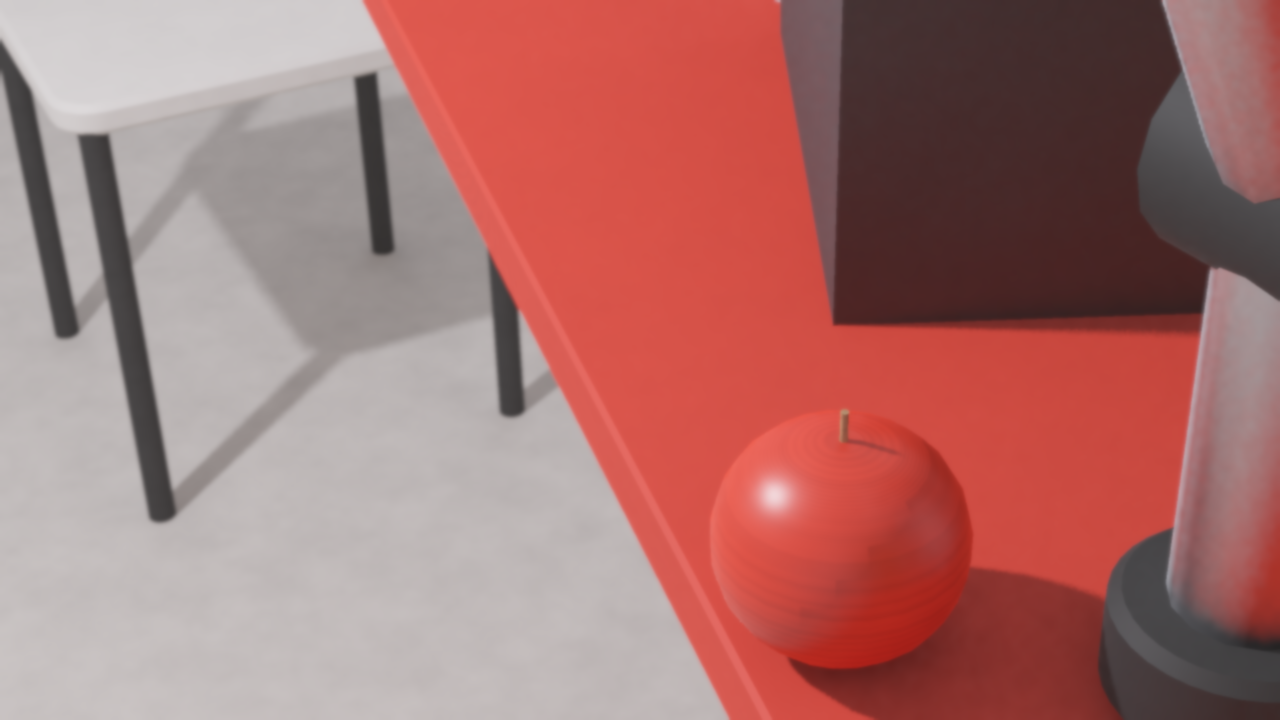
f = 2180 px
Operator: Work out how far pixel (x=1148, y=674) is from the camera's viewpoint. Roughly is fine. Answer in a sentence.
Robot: The z-distance from the camera to pixel (x=1148, y=674) is 616 mm.
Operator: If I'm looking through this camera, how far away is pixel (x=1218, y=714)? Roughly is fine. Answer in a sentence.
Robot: The distance from the camera to pixel (x=1218, y=714) comes out to 606 mm.
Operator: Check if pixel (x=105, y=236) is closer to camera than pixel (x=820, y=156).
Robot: No
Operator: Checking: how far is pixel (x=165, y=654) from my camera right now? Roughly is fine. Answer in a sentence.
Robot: The z-distance from the camera to pixel (x=165, y=654) is 1994 mm.
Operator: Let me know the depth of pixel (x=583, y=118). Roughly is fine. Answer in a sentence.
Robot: The z-distance from the camera to pixel (x=583, y=118) is 967 mm.
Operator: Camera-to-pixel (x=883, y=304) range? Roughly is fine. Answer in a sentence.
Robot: The range from the camera to pixel (x=883, y=304) is 816 mm.
